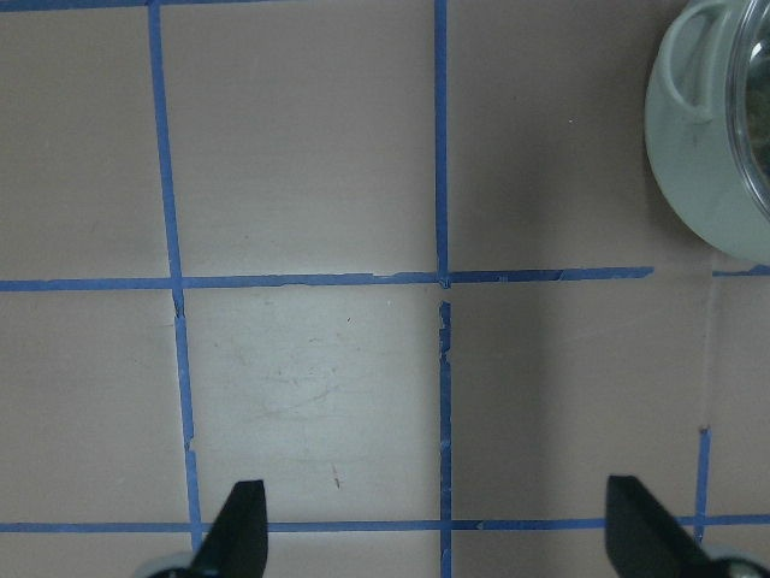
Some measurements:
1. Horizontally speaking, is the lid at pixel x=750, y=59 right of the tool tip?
yes
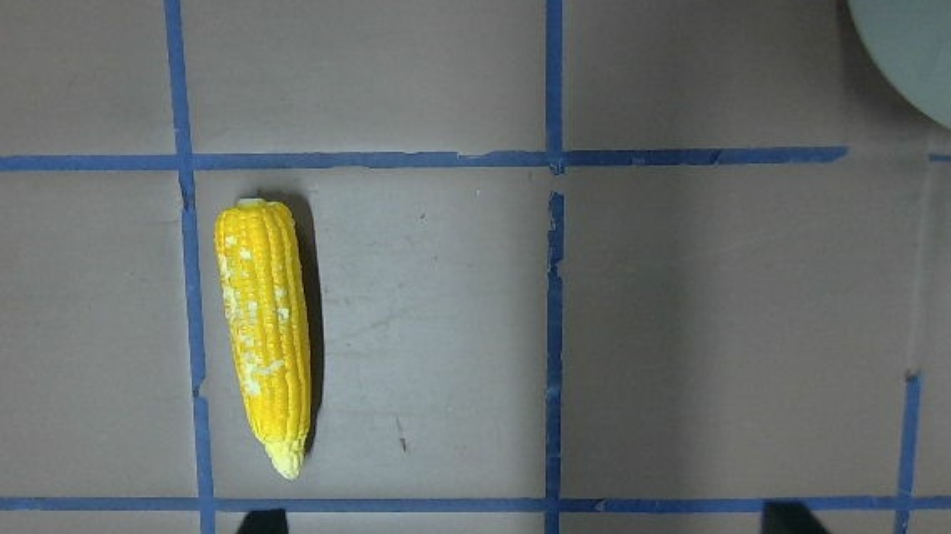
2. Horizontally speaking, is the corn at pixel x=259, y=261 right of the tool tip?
no
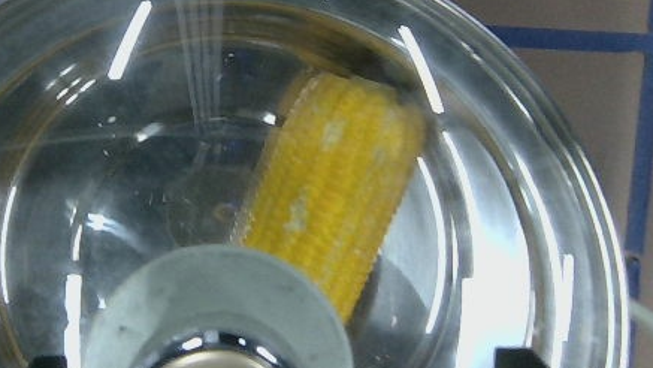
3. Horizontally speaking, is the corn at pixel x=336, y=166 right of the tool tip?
yes
